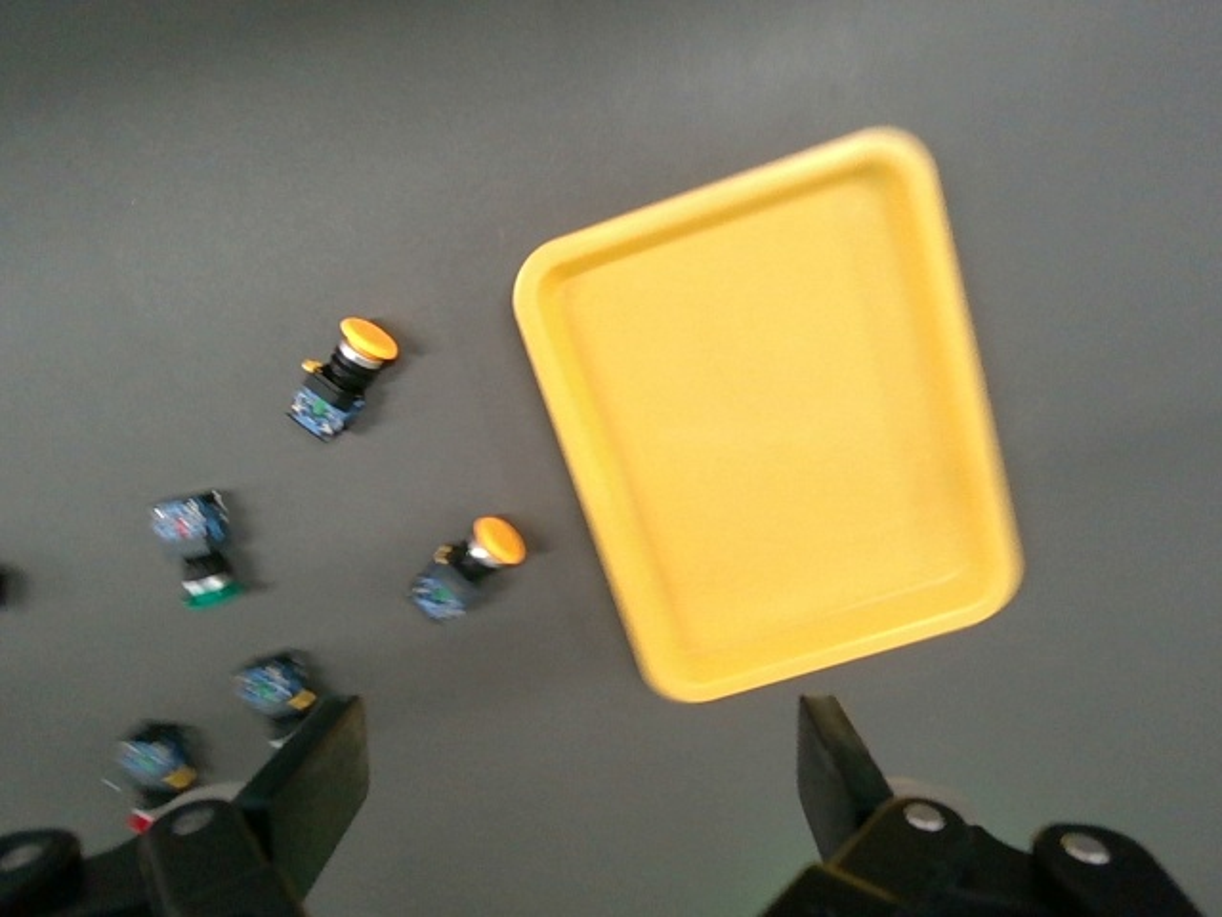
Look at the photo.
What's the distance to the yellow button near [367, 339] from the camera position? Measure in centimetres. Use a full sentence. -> Seen from the camera, the yellow button near [367, 339] lies at a depth of 47.3 centimetres.
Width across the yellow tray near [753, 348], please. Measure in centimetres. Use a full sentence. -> The real width of the yellow tray near [753, 348] is roughly 27.1 centimetres.
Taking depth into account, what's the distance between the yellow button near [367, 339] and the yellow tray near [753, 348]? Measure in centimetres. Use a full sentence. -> The Euclidean distance from the yellow button near [367, 339] to the yellow tray near [753, 348] measures 25.2 centimetres.
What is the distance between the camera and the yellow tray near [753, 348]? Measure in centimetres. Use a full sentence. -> The yellow tray near [753, 348] lies at roughly 49.3 centimetres from the camera.
